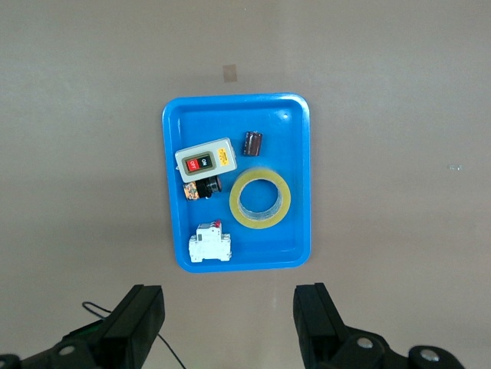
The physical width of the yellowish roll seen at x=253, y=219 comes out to 4.4 inches.
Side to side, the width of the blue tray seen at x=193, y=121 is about 10.4 inches.
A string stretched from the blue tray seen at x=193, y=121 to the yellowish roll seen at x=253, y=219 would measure 8.4 inches.
